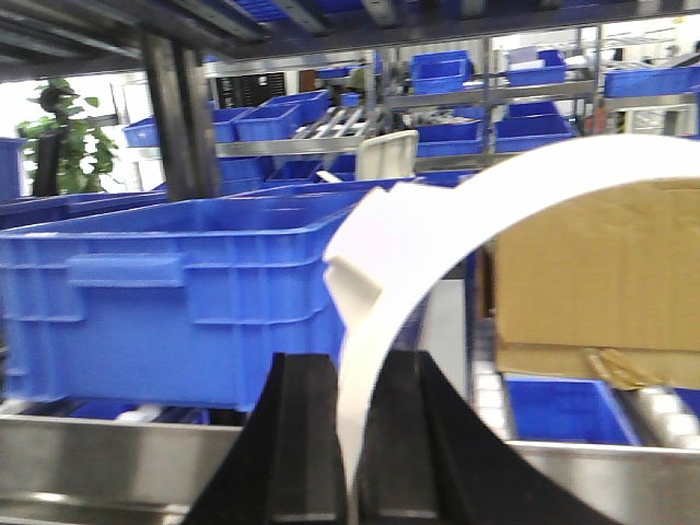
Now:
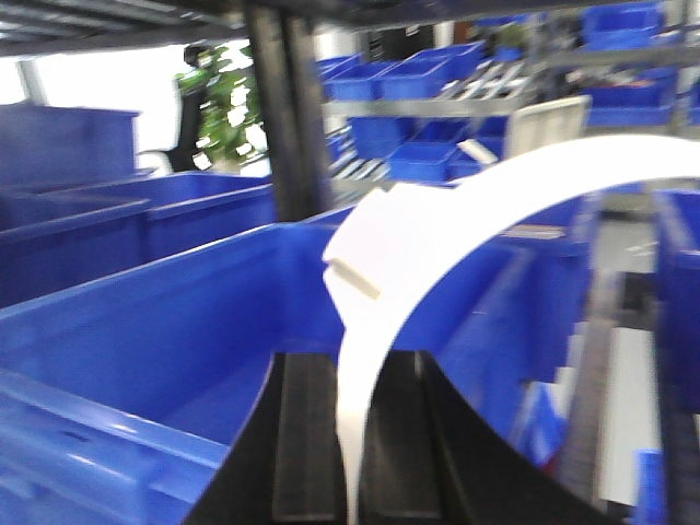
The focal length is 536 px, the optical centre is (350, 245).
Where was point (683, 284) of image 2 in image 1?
hidden
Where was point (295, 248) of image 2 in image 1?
[206, 218]
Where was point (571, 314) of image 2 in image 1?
hidden
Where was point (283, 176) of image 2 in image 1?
[184, 174]
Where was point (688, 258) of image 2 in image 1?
hidden
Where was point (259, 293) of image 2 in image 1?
hidden
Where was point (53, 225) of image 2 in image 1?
out of view
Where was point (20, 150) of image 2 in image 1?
out of view
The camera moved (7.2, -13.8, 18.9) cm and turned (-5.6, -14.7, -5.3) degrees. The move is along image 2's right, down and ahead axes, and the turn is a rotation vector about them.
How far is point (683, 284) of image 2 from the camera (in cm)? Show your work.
In image 1: hidden, so can't triangulate
Estimated depth ≈ 54.3 cm
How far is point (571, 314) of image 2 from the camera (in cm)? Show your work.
In image 1: hidden, so can't triangulate
Estimated depth ≈ 59.9 cm
